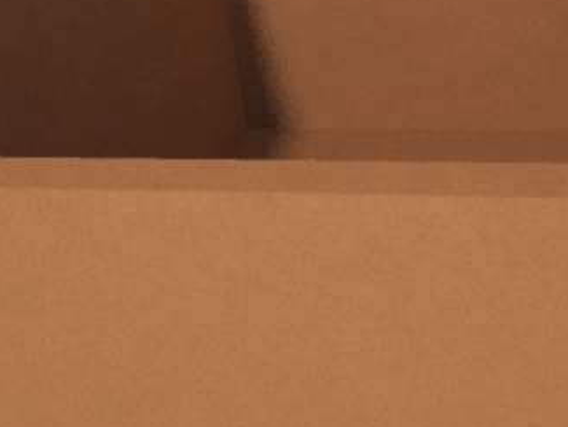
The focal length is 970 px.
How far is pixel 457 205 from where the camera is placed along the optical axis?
0.211m

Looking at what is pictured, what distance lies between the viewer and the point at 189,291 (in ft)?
0.797

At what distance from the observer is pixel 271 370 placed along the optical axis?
25.4cm

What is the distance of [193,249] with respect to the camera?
0.235 m

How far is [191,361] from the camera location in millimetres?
258

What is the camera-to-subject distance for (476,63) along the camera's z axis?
24.12 inches

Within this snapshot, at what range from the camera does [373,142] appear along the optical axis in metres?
0.643

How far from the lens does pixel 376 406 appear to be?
25.3cm
